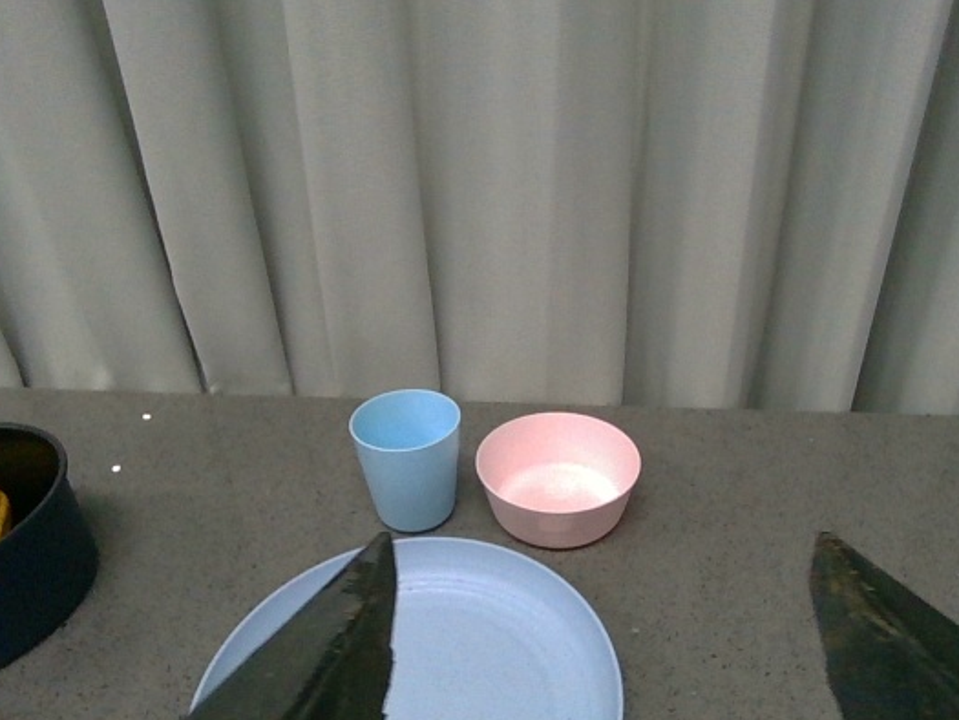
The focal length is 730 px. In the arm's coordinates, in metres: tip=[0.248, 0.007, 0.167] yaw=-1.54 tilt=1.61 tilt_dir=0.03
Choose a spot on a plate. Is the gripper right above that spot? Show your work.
Plate: pixel (503, 708)
Spot straight below the gripper: below the picture
Gap right in the picture: about -0.031 m
Gap up in the picture: about 0.194 m
Picture right, in the arm's axes = (cos(yaw), sin(yaw)) = (cos(-1.54), sin(-1.54)) = (0.031, -1.000)
Picture up, in the arm's axes = (-sin(yaw), cos(yaw)) = (1.000, 0.031)
Move = gap right * picture right + gap up * picture up = -0.031 * (0.031, -1.000) + 0.194 * (1.000, 0.031) = (0.193, 0.037) m
New position = tip + move = (0.248, 0.007) + (0.193, 0.037) = (0.441, 0.044) m
Length of the move = sqrt(0.193^2 + 0.037^2) = 0.197 m
Lined up (within 0.02 m)? 0.197 >= 0.02, so no
